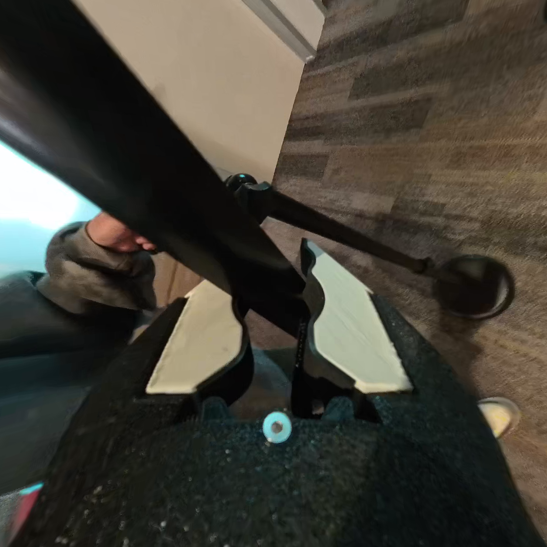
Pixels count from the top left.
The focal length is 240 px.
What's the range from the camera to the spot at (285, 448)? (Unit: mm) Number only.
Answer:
49
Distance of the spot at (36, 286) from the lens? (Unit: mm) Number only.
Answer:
332
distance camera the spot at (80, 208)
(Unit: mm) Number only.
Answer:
1301
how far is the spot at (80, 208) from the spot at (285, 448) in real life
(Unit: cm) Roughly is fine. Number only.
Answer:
165
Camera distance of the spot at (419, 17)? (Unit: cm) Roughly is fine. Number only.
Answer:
114
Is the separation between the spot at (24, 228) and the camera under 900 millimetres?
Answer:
no
